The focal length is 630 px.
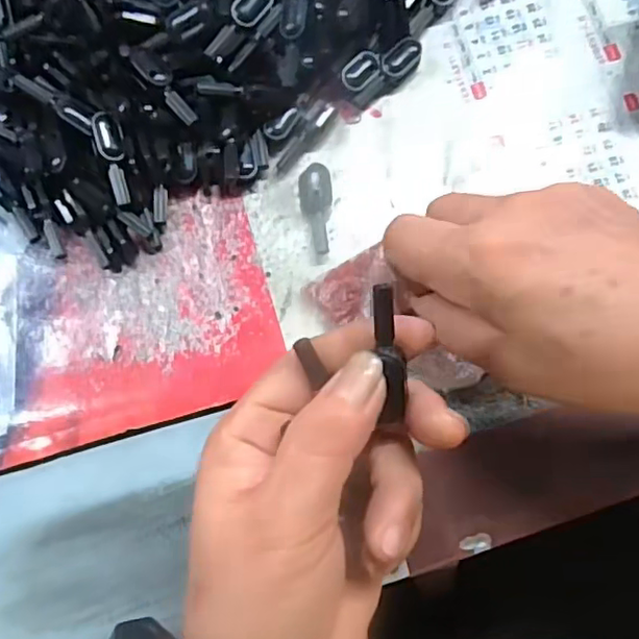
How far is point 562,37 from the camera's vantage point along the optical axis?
0.33 meters

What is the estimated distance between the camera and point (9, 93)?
0.957 feet

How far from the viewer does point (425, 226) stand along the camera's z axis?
227 millimetres

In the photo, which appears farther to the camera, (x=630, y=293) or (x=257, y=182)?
(x=257, y=182)

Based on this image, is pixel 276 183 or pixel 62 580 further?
pixel 276 183

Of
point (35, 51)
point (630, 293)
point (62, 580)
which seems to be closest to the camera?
point (630, 293)

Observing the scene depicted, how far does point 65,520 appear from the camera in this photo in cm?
27.6

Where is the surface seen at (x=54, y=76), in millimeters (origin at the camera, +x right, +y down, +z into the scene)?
(-123, -113, 298)

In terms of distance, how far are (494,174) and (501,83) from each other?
0.160 feet

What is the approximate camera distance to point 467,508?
0.28 metres

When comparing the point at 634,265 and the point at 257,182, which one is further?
the point at 257,182

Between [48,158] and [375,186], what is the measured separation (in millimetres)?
154

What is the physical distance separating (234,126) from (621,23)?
0.21m

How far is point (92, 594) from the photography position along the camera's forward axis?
0.892 ft

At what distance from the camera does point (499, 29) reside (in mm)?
327

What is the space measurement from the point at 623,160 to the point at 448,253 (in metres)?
0.15

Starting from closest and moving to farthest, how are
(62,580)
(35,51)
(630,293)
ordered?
(630,293) → (62,580) → (35,51)

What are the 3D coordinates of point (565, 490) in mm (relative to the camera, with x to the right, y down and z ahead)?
(115, 80, 287)

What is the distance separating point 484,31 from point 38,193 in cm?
23.7

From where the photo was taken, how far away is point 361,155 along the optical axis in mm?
316

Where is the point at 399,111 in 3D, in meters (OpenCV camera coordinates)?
(0.041, -0.104, 0.320)

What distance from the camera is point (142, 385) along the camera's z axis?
29.3 cm

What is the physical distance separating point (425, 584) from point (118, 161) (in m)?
0.39
